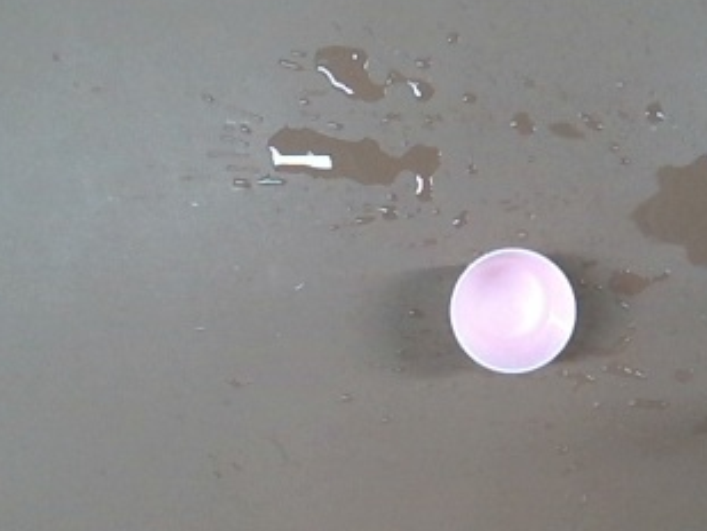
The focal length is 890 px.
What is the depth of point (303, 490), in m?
0.654
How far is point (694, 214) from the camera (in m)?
0.615
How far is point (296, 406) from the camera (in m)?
0.643
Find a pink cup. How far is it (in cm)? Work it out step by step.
Pixel: (511, 310)
Opposite edges: (451, 310), (575, 310)
Span in pixels = 575 - 451 = 124 px
True span ≈ 7.7 cm
Depth = focal length × true span / span in pixels = 890 × 7.7 / 124 = 55.3 cm
